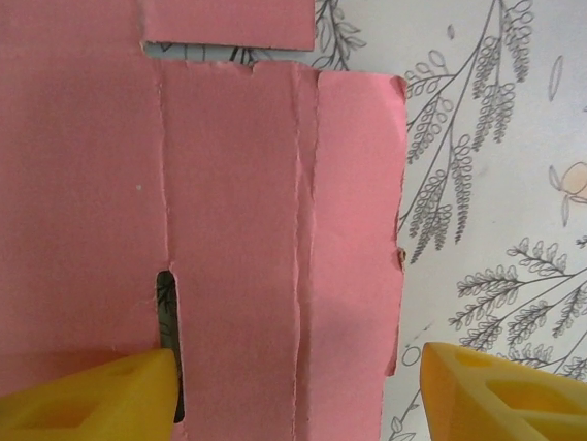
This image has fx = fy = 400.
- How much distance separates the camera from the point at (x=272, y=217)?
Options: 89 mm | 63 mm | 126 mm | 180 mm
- 89 mm
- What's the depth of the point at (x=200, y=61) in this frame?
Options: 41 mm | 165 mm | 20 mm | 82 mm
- 82 mm
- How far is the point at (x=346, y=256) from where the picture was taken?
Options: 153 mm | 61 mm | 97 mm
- 97 mm
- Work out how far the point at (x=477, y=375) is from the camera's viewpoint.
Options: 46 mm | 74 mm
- 74 mm
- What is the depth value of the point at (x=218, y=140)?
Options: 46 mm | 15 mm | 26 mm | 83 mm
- 83 mm
